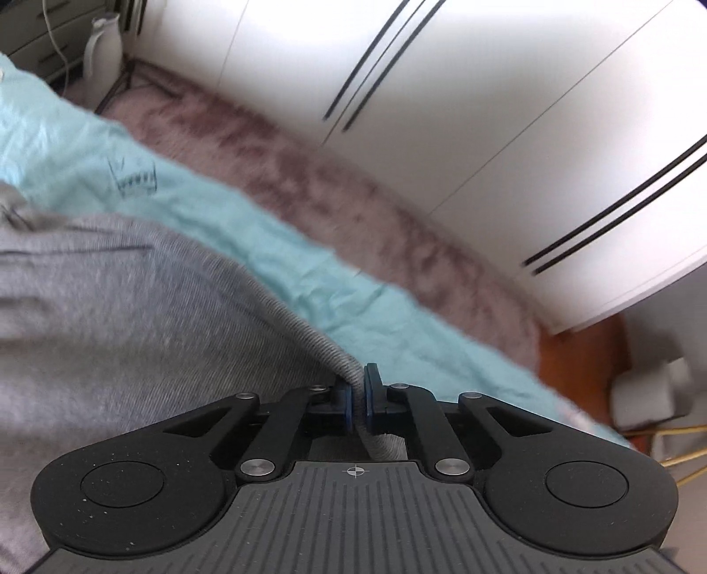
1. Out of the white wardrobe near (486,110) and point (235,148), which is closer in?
white wardrobe near (486,110)
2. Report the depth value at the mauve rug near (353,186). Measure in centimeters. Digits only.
103.4
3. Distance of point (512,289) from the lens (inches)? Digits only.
49.1
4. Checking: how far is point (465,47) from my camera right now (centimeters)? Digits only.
61.5
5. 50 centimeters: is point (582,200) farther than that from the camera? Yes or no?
Yes.
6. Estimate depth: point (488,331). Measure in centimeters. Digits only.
108.0
